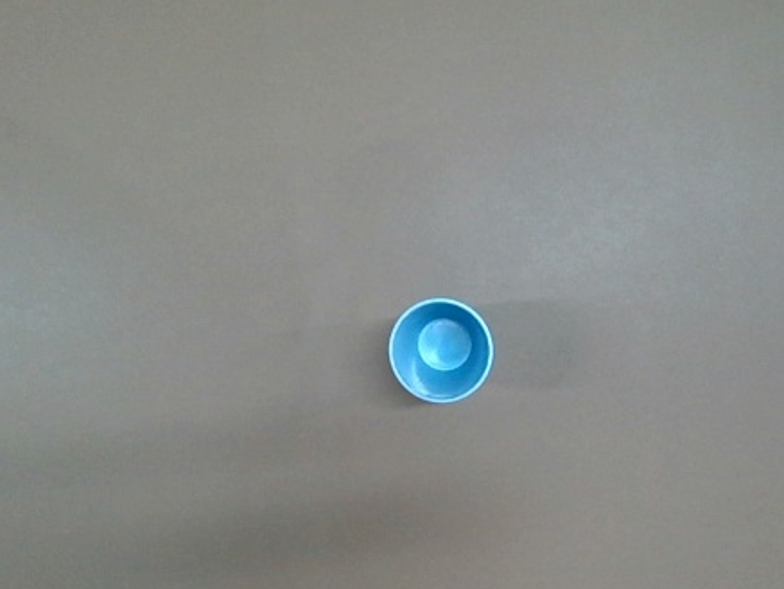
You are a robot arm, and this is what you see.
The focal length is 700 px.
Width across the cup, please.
~90 mm
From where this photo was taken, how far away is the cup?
~633 mm
